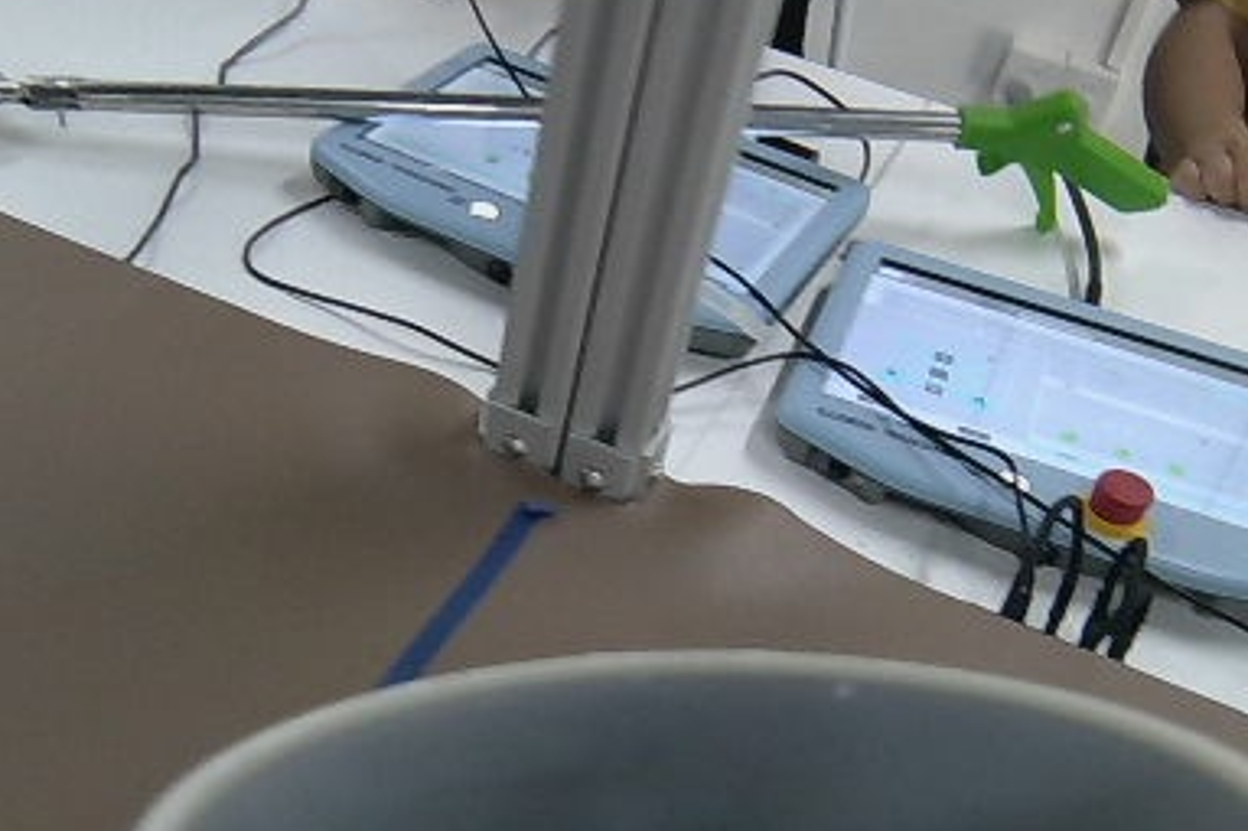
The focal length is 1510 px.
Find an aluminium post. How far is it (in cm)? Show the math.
Location: (624, 161)
Edge pixels: (545, 100), (733, 151)
Span in pixels = sqrt((733 - 545)^2 + (151 - 100)^2) = 195 px
Physical span ≈ 6.3 cm
Depth = focal length * physical span / span in pixels = 1510 * 6.3 / 195 = 48.8 cm
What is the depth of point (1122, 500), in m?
0.72
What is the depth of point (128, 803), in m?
0.44
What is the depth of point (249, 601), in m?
0.51
